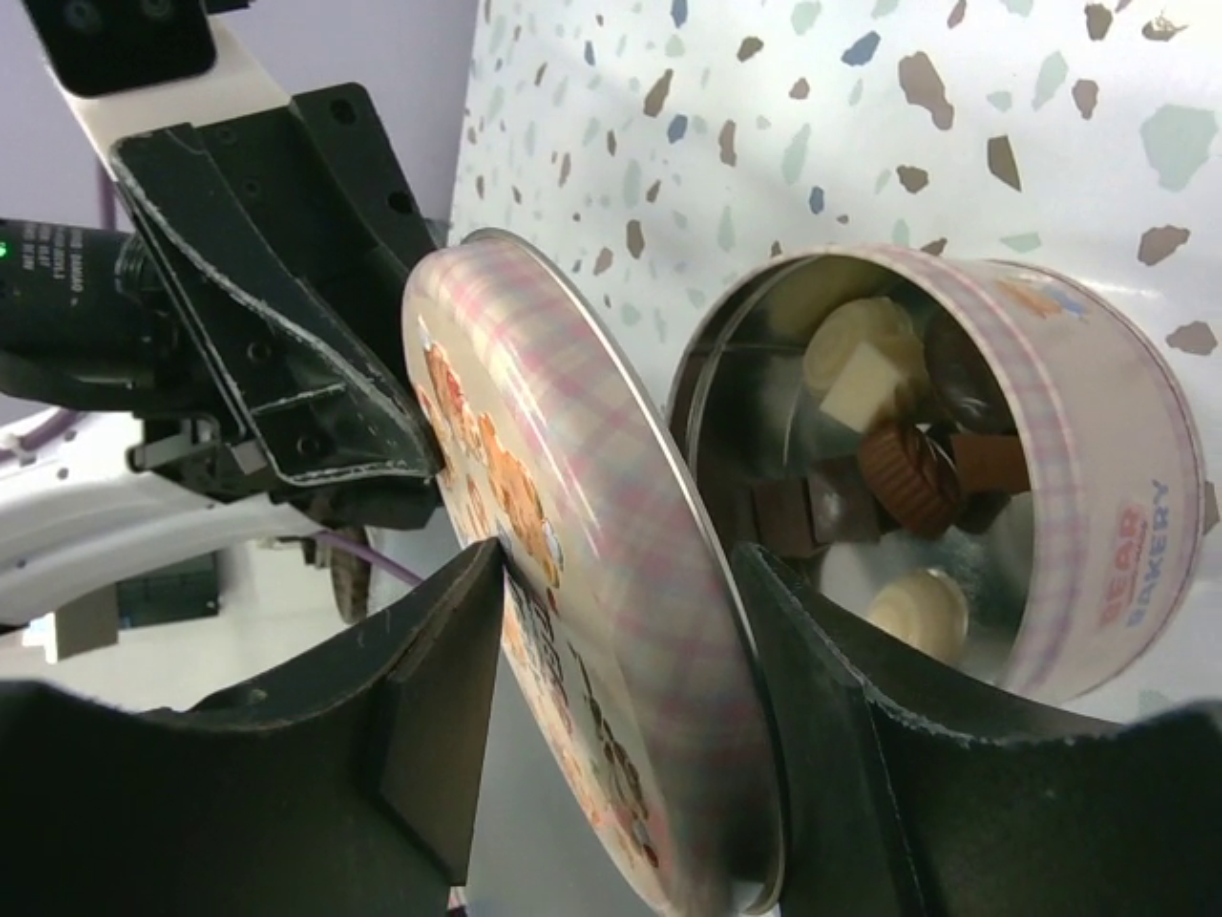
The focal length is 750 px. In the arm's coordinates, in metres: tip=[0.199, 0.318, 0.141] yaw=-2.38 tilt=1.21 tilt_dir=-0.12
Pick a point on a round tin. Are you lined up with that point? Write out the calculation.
Round tin: at (1114, 520)
Going straight down, the gripper lands at: (1012, 515)
Gap right in the picture: about 0.045 m
Gap up in the picture: about 0.007 m
Picture right, in the arm's axes = (cos(yaw), sin(yaw)) = (cos(-2.38), sin(-2.38)) = (-0.724, -0.690)
Picture up, in the arm's axes = (-sin(yaw), cos(yaw)) = (0.690, -0.724)
Move = gap right * picture right + gap up * picture up = 0.045 * (-0.724, -0.690) + 0.007 * (0.690, -0.724) = (-0.028, -0.036) m
Goal = tip + move = (0.199, 0.318) + (-0.028, -0.036) = (0.171, 0.282) m
Length of the move = sqrt((-0.028)^2 + (-0.036)^2) = 0.046 m
Lined up (within 0.02 m)? 0.046 >= 0.02, so no
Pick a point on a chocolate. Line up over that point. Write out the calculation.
Chocolate: at (969, 392)
Going straight down, the gripper lands at: (1012, 515)
Gap right in the picture: about 0.003 m
Gap up in the picture: about 0.035 m
Picture right, in the arm's axes = (cos(yaw), sin(yaw)) = (cos(-2.38), sin(-2.38)) = (-0.724, -0.690)
Picture up, in the arm's axes = (-sin(yaw), cos(yaw)) = (0.690, -0.724)
Move = gap right * picture right + gap up * picture up = 0.003 * (-0.724, -0.690) + 0.035 * (0.690, -0.724) = (0.022, -0.027) m
Goal = tip + move = (0.199, 0.318) + (0.022, -0.027) = (0.221, 0.291) m
Length of the move = sqrt(0.022^2 + (-0.027)^2) = 0.035 m
Already lined up (within 0.02 m)? 0.035 >= 0.02, so no
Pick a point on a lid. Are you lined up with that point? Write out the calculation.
Lid: at (625, 625)
Going straight down, the gripper lands at: (1012, 515)
Gap right in the picture: about 0.042 m (measured parallel to the ground, though from here the point appears left of the landing spot)
Gap up in the picture: about 0.000 m
Picture right, in the arm's axes = (cos(yaw), sin(yaw)) = (cos(-2.38), sin(-2.38)) = (-0.724, -0.690)
Picture up, in the arm's axes = (-sin(yaw), cos(yaw)) = (0.690, -0.724)
Move = gap right * picture right + gap up * picture up = 0.042 * (-0.724, -0.690) + 0.000 * (0.690, -0.724) = (-0.030, -0.029) m
Goal = tip + move = (0.199, 0.318) + (-0.030, -0.029) = (0.169, 0.289) m
Length of the move = sqrt((-0.030)^2 + (-0.029)^2) = 0.042 m
Lined up (within 0.02 m)? 0.042 >= 0.02, so no
